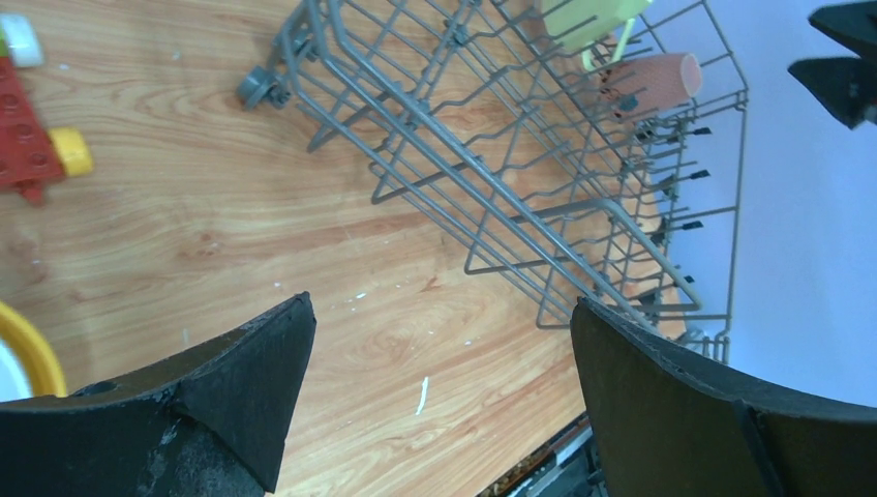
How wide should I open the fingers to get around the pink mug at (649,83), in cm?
7.0 centimetres

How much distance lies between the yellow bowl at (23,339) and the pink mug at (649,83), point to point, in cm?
61.4 centimetres

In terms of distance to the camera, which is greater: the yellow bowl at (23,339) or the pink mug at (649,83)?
the pink mug

